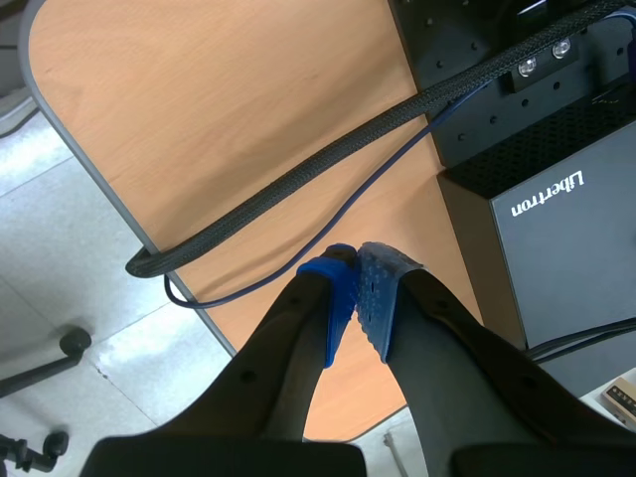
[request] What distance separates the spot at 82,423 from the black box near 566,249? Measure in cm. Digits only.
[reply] 140.5
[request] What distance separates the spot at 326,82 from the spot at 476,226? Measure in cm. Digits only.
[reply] 15.8
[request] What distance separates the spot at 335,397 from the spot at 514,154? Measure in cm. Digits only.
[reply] 28.5
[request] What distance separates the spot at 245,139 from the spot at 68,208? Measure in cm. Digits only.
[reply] 89.3
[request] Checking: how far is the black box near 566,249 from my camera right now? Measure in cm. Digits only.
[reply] 29.6
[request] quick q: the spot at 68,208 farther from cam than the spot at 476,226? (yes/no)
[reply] Yes
